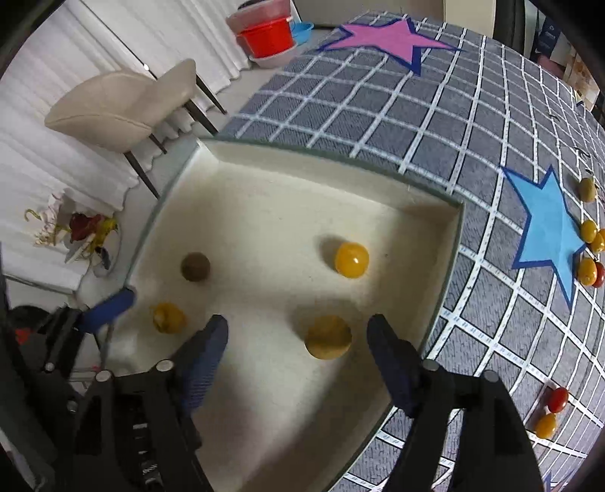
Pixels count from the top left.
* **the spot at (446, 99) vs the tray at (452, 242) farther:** the spot at (446, 99)
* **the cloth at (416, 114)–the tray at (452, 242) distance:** 14.1 cm
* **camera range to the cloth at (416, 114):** 16.1 cm
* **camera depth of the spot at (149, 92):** 69.6 cm
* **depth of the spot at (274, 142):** 14.9 cm
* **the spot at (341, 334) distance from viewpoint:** 11.7 cm
